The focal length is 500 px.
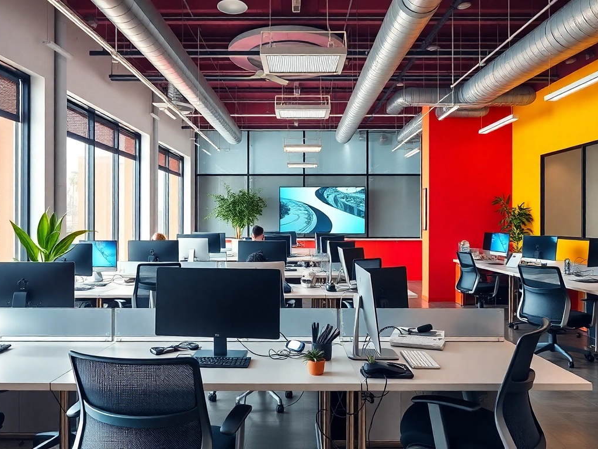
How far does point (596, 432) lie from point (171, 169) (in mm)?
10595

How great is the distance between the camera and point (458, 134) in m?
9.41

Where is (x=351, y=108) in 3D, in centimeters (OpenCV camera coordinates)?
(94, -206, 879)

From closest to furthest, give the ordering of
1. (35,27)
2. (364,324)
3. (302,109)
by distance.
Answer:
(364,324)
(35,27)
(302,109)

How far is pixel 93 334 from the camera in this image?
10.2 ft

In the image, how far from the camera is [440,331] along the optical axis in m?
3.14

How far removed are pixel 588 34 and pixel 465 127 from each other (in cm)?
464

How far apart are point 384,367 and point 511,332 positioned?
15.8 ft

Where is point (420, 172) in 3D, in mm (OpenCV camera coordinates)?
(3207, -1384, 13094)

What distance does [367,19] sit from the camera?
656 centimetres

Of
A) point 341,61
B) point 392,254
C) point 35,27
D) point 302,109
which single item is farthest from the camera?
point 392,254

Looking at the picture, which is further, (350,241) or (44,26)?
(350,241)

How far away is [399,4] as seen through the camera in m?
4.61

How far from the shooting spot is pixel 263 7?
6.21 metres

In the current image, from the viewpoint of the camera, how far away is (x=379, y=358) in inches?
104

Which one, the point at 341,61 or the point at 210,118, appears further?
the point at 210,118

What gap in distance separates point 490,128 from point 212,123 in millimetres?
5149

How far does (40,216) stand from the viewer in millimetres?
5894

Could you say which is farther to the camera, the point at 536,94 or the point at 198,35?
the point at 536,94

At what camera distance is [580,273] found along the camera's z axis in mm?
6401

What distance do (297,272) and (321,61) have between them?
300cm

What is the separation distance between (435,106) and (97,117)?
5413 mm

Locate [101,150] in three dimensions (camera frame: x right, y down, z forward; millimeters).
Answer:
(-3247, -1214, 8141)
